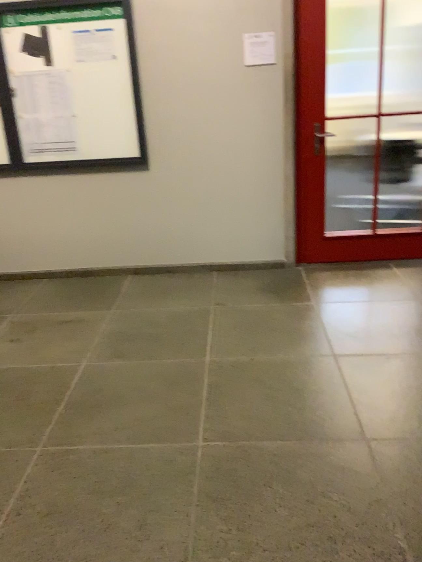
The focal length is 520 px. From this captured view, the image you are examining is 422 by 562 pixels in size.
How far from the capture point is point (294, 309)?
3.30 meters

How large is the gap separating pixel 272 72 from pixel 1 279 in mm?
2614

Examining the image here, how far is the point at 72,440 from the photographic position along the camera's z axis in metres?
2.22

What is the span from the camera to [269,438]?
2154 mm

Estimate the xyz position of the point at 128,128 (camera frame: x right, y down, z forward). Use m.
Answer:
(-0.60, -1.11, 3.74)

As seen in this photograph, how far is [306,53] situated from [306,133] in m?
0.55

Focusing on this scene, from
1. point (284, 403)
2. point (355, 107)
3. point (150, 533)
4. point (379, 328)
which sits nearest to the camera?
point (150, 533)

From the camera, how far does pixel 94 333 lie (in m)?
3.16

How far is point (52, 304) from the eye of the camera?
3616 millimetres

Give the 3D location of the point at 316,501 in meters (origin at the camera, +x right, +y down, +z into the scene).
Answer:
(0.36, 0.76, 1.82)

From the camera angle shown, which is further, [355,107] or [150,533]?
[355,107]

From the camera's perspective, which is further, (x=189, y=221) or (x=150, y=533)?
(x=189, y=221)

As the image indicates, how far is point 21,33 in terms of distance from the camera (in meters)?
3.53

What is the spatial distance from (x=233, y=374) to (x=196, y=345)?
0.38m

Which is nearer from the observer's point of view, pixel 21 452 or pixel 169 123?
pixel 21 452

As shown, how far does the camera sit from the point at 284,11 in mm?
3480

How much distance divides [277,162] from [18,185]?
1.96m

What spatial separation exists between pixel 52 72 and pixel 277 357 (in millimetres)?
2531

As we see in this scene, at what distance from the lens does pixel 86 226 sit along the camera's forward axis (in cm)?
402

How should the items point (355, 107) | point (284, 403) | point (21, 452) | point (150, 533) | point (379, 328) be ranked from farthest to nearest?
point (355, 107) → point (379, 328) → point (284, 403) → point (21, 452) → point (150, 533)

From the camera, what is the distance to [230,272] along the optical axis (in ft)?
13.1

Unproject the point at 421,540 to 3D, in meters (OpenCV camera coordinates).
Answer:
(0.66, 0.81, 1.65)

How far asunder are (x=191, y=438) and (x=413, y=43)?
10.0 feet
